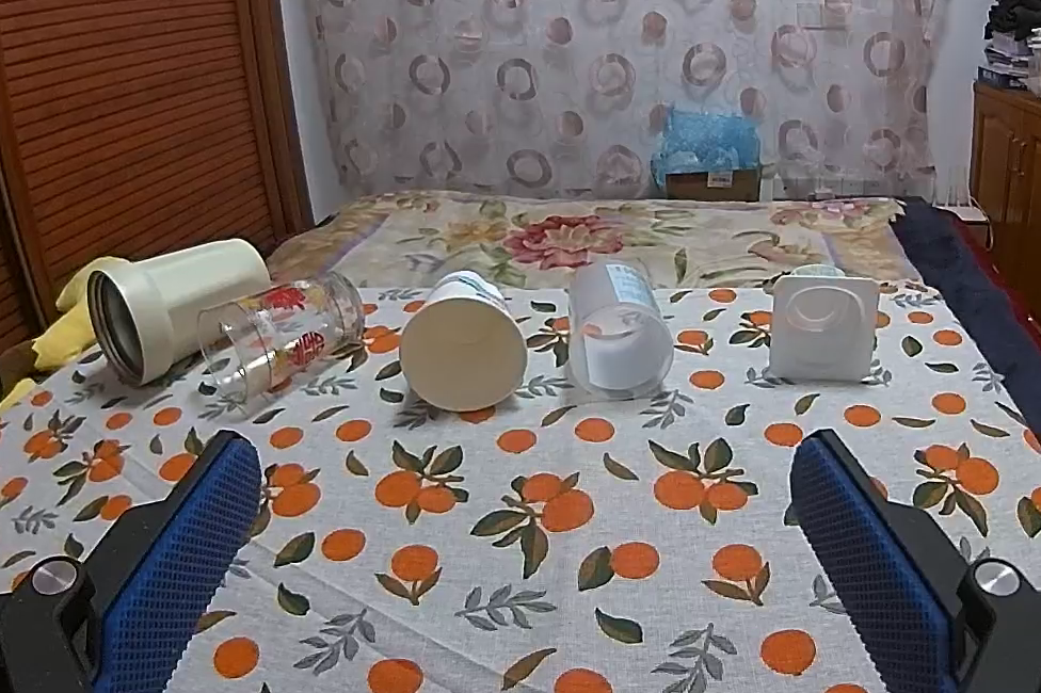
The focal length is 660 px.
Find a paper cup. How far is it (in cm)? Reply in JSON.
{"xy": [461, 348], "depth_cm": 36.4}
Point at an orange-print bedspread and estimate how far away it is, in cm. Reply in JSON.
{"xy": [531, 656], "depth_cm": 21.3}
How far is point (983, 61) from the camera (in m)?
1.813
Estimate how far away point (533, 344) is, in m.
0.442
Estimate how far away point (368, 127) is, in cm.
242.3
